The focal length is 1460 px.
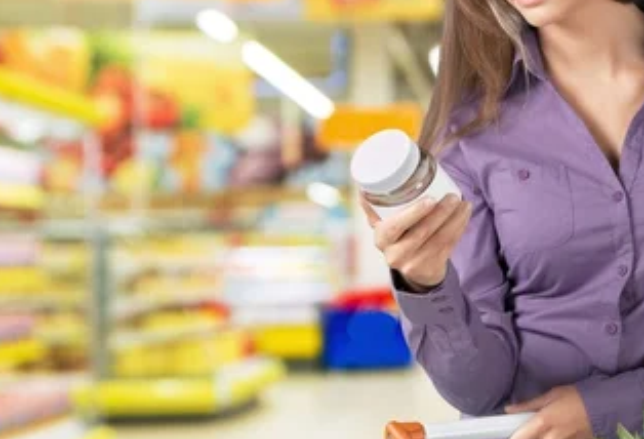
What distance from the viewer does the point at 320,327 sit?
19166 mm

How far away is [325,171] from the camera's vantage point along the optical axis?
2189cm

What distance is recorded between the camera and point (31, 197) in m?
8.82

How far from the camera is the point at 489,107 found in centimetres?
164

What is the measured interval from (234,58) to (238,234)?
18.3 feet

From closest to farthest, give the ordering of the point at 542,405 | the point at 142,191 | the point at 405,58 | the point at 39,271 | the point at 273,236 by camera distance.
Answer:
1. the point at 542,405
2. the point at 39,271
3. the point at 142,191
4. the point at 273,236
5. the point at 405,58

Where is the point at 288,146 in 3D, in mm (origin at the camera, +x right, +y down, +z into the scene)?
(-504, -1085, 21744)

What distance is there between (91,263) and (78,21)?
10813 mm

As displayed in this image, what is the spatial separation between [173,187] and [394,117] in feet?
9.14

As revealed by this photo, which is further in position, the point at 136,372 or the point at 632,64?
the point at 136,372

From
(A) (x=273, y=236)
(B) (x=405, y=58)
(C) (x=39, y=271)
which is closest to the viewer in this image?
(C) (x=39, y=271)

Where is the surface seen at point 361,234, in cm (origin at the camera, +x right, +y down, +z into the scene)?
(54, 21, 1974)

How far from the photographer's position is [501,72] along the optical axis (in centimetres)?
166

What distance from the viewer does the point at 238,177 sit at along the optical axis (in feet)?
71.2

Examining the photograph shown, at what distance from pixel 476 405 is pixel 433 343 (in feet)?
0.50

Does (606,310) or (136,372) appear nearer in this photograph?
(606,310)

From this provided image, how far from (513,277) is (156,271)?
11898mm

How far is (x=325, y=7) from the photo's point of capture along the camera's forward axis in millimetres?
8328

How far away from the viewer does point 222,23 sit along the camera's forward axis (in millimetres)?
13559

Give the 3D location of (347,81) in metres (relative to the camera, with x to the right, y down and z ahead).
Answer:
(0.34, -1.86, 19.61)

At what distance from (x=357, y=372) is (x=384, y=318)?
2.84 ft

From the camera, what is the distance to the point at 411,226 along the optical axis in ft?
4.30

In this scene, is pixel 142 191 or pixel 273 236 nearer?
pixel 142 191
